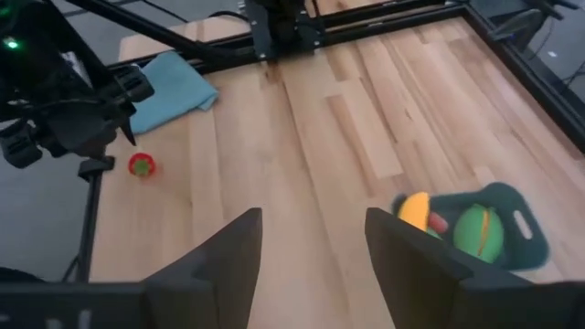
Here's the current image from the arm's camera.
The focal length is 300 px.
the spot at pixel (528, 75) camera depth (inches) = 19
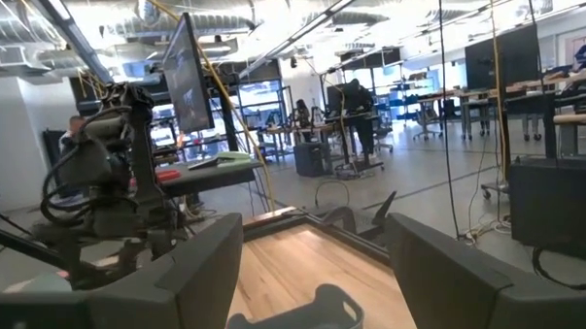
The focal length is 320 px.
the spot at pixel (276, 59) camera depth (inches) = 207
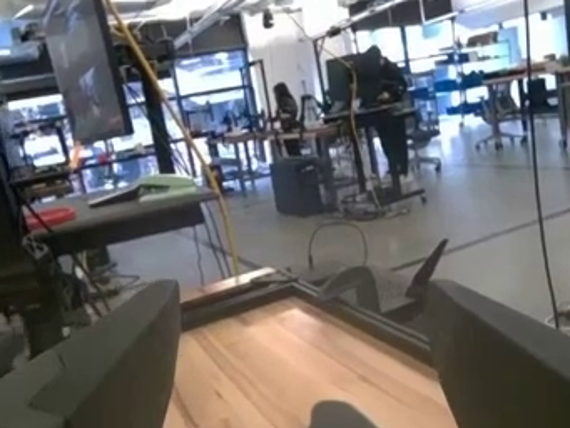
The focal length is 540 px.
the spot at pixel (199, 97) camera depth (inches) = 205
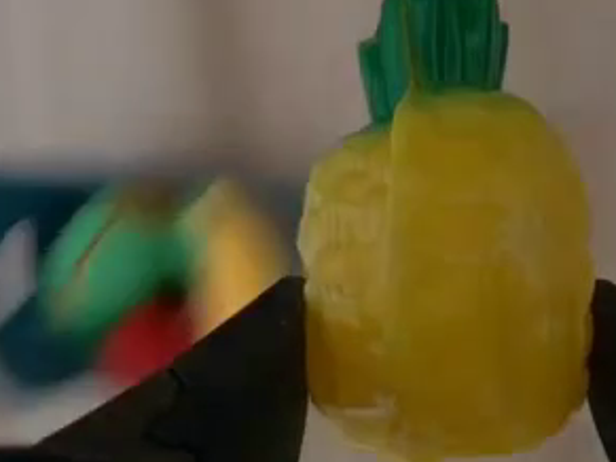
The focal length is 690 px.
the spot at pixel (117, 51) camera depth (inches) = 12
